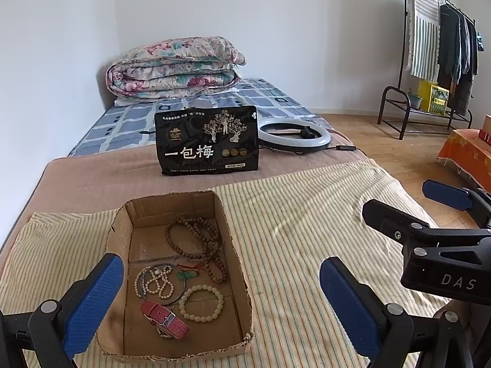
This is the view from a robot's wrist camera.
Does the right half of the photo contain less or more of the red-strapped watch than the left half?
less
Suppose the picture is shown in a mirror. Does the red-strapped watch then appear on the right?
yes
